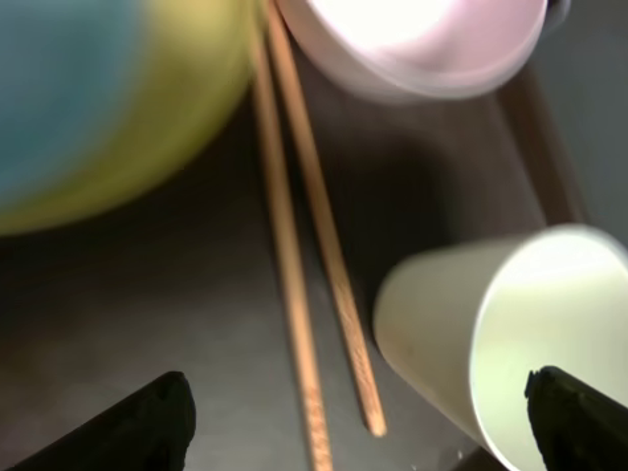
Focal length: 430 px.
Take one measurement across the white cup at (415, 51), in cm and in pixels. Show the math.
Actual span ≈ 9.1 cm
Edges: (305, 51), (531, 51)
Span in the image = 531 - 305 = 226 px
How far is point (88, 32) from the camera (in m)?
0.150
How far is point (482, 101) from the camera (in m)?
0.222
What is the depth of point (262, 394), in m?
0.174
